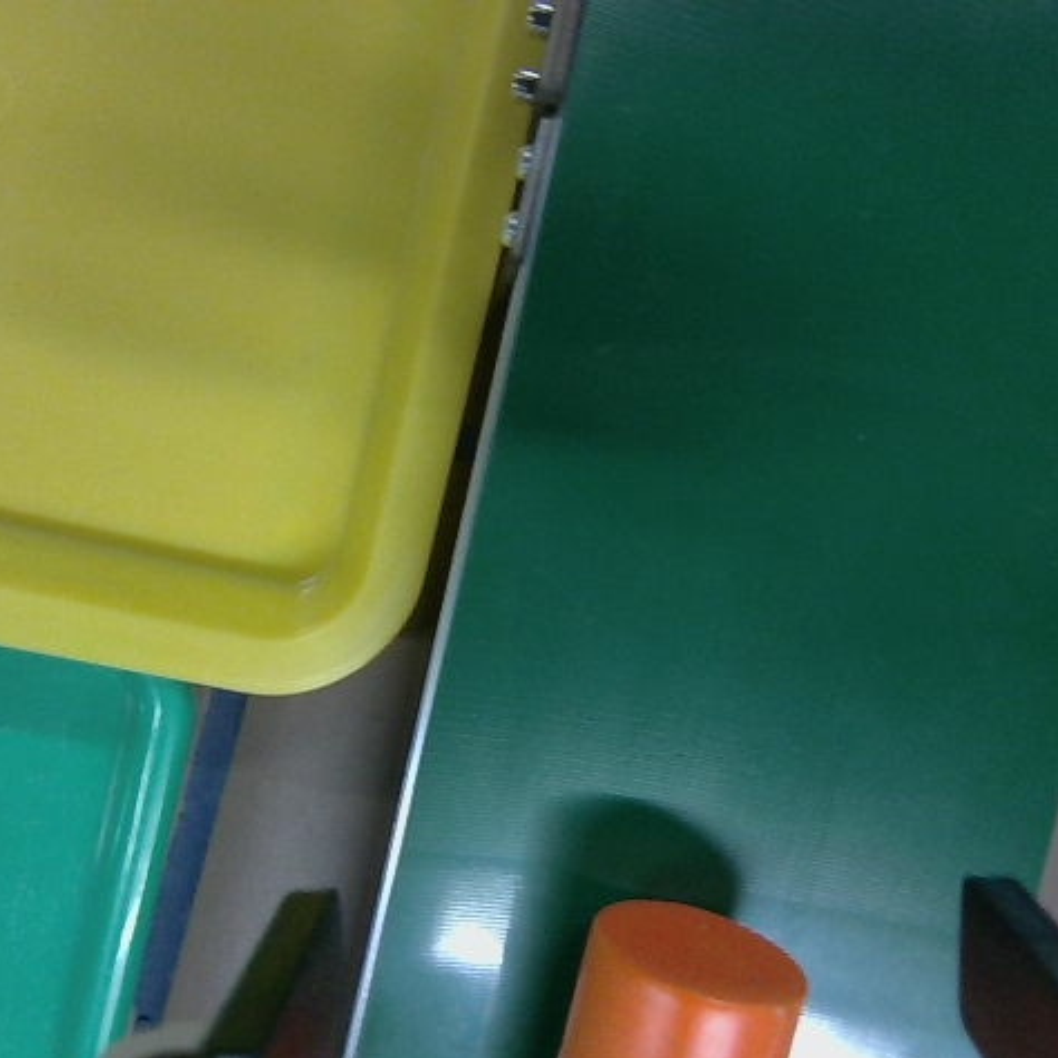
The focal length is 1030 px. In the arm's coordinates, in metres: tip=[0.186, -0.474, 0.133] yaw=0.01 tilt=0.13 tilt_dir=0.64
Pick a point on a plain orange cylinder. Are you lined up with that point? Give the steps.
Plain orange cylinder: at (684, 992)
Spot straight below the gripper: (589, 798)
Error right in the image ≈ 0.015 m
Error up in the image ≈ -0.030 m
Image right, in the arm's axes = (cos(yaw), sin(yaw)) = (cos(0.01), sin(0.01)) = (1.000, 0.010)
Image up, in the arm's axes = (-sin(yaw), cos(yaw)) = (-0.010, 1.000)
Move = error right × image right + error up × image up = 0.015 × (1.000, 0.010) + (-0.030) × (-0.010, 1.000) = (0.015, -0.030) m
Goal = tip + move = (0.186, -0.474) + (0.015, -0.030) = (0.201, -0.504) m
Distance to move = √(0.015² + (-0.030)²) = 0.034 m
Lined up (within 0.02 m)? 0.034 ≥ 0.02, so no
